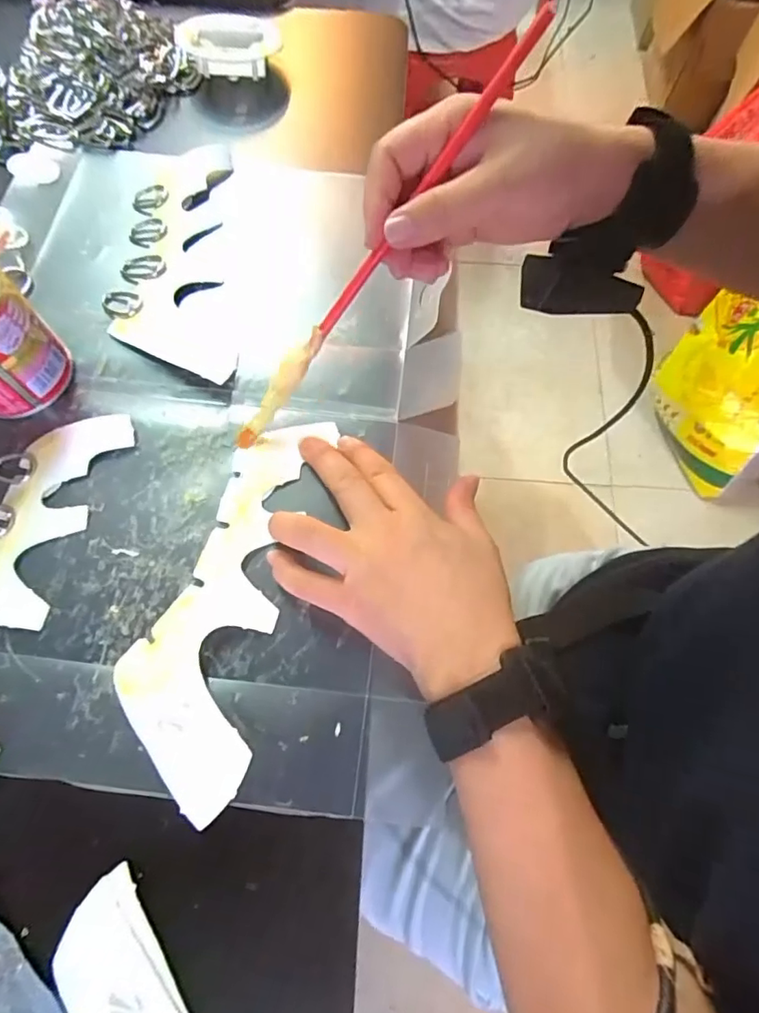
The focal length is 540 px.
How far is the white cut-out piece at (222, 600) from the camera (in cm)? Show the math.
Opposite edges: (311, 423), (201, 831)
Actual size ≈ 23.1 cm
Apparent size = √((311 - 201)² + (831 - 423)²) = 423 px
Depth = focal length · actual size / apparent size = 540 · 23.1 / 423 = 29.5 cm
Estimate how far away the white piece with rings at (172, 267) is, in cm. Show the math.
Opposite edges: (206, 145), (215, 385)
Actual size ≈ 16.9 cm
Apparent size = √((215 - 206)² + (385 - 145)²) = 240 px
Depth = focal length · actual size / apparent size = 540 · 16.9 / 240 = 38.0 cm
